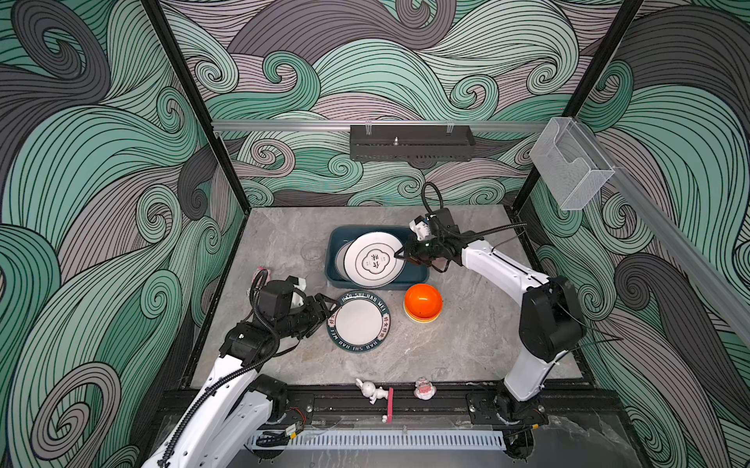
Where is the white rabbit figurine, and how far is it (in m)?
(368, 389), 0.752 m
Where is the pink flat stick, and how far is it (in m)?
(390, 390), 0.743 m
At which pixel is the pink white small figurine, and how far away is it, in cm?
(424, 389), 74.7 cm
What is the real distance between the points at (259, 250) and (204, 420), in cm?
71.9
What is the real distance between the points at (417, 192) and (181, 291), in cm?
93.7
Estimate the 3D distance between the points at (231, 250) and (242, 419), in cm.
72.4
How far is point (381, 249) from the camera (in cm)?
91.5
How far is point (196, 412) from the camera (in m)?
0.437
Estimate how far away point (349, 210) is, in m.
1.251
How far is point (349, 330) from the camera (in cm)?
87.9
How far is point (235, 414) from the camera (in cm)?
57.5
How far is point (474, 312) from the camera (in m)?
0.938
